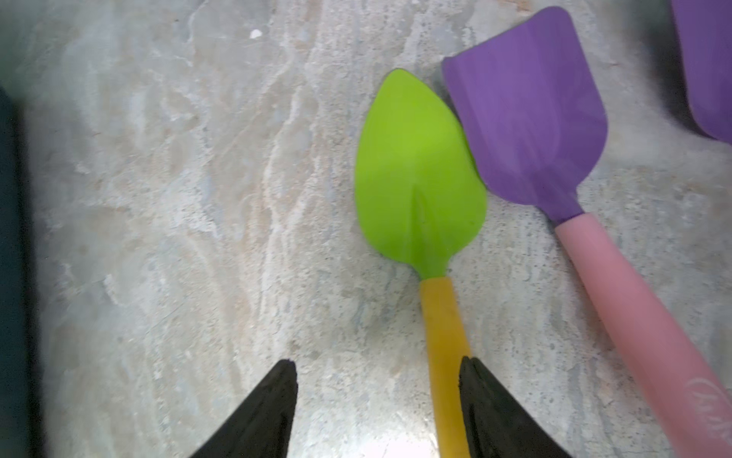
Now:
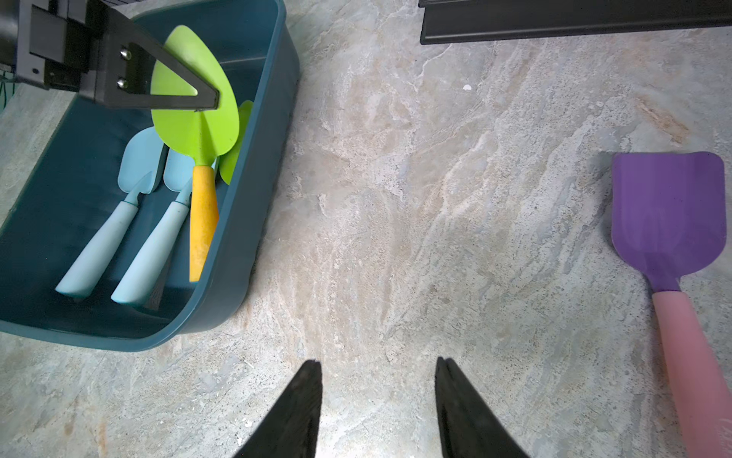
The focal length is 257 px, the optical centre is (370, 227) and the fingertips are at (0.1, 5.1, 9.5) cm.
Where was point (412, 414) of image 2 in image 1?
out of view
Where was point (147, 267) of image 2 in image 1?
out of view
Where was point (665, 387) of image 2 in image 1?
[598, 344]
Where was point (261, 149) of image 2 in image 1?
out of view
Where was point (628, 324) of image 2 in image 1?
[536, 280]
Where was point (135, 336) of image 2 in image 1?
out of view
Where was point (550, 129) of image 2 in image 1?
[375, 52]
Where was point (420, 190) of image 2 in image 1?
[236, 210]
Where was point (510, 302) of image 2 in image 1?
[393, 318]
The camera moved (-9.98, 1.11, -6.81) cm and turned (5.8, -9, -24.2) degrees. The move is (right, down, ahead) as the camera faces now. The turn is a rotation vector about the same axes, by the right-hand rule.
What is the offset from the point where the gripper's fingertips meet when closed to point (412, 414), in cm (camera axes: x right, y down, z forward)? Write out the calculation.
Match in image 1: out of view, so can't triangulate
Depth ≈ 19.3 cm
Right of the camera ≈ 3.2 cm
Down from the camera ≈ 13.1 cm
From the fingertips = (right, down, depth) - fingertips = (3.2, 13.1, 19.3) - (0.1, 5.1, 9.5) = (3.1, 8.0, 9.8) cm
Would the fingertips close on that exact spot? no
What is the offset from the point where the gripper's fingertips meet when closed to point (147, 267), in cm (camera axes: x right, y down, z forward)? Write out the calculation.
Match in image 1: out of view, so can't triangulate
Depth ≈ 25.0 cm
Right of the camera ≈ -21.8 cm
Down from the camera ≈ 3.6 cm
From the fingertips = (right, down, depth) - fingertips = (-21.8, 3.6, 25.0) - (0.1, 5.1, 9.5) = (-21.9, -1.5, 15.5) cm
Would the fingertips close on that exact spot? no
